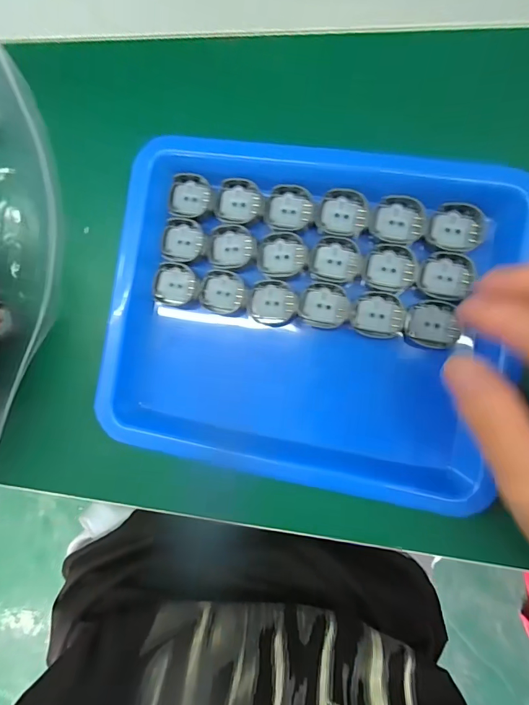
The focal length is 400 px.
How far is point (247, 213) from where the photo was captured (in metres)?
0.23

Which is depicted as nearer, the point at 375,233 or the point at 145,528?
the point at 375,233

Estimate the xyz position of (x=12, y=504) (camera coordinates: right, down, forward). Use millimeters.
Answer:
(-700, 421, 1120)

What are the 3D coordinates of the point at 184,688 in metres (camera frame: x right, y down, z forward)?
(-0.044, 0.188, 0.225)

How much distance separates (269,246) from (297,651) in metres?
0.25

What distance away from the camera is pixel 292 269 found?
0.23m

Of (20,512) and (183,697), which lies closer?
(183,697)

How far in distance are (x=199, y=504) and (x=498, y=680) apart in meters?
1.05

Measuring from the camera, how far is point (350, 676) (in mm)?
251

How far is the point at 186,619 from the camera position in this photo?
10.61 inches

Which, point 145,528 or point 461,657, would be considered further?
point 461,657

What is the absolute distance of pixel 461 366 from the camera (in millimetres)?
163

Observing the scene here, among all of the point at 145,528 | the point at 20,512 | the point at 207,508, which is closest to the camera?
the point at 207,508

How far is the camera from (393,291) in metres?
0.22

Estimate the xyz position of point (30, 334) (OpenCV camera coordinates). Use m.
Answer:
(-0.149, -0.012, 0.255)

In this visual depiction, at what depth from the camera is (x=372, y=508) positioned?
0.26m

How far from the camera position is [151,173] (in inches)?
8.88

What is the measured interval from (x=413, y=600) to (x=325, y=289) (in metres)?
0.30

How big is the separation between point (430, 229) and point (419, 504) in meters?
0.15

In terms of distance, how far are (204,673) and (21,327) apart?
23.7 cm

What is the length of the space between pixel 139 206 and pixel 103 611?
12.38 inches

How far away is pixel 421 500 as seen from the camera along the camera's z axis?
21.0 centimetres

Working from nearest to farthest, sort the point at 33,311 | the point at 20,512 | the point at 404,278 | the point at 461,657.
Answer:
the point at 404,278 < the point at 33,311 < the point at 461,657 < the point at 20,512
